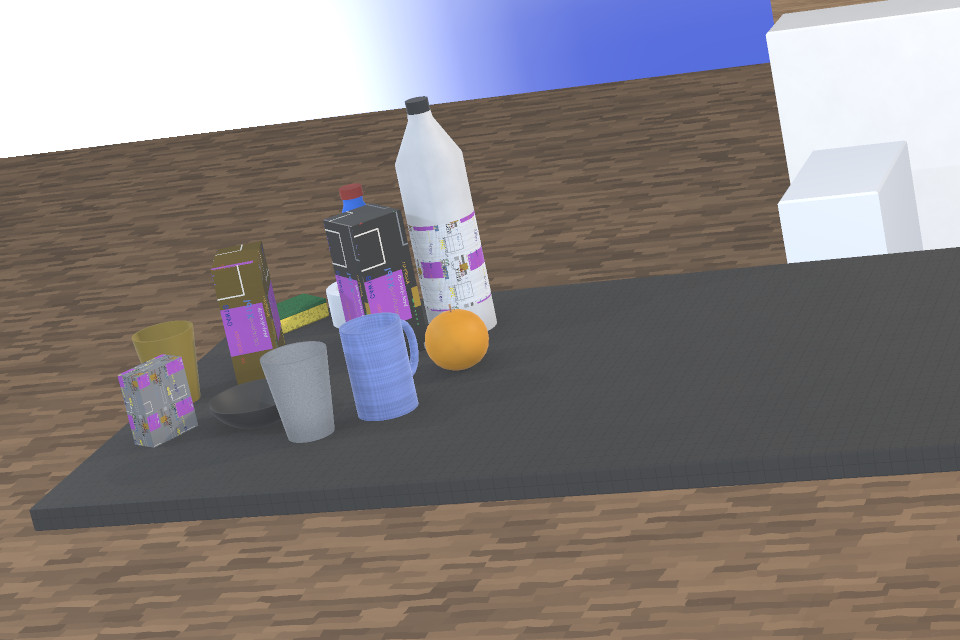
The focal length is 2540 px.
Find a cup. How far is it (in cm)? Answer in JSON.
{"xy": [301, 389], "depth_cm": 298.3}
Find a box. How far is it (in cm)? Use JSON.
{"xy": [158, 400], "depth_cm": 310.1}
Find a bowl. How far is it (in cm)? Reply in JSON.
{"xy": [246, 406], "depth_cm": 315.5}
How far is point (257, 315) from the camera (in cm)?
324.1
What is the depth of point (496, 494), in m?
2.784
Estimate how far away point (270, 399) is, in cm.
315.8
